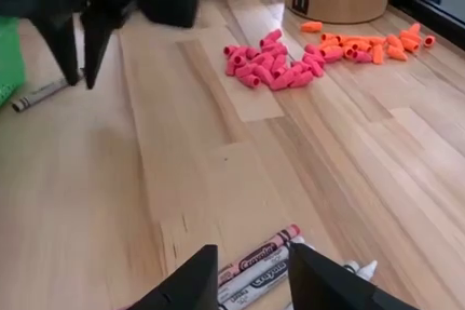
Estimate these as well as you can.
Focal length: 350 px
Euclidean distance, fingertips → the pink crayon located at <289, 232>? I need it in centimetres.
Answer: 12.5 centimetres
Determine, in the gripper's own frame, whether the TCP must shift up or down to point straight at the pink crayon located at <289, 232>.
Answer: down
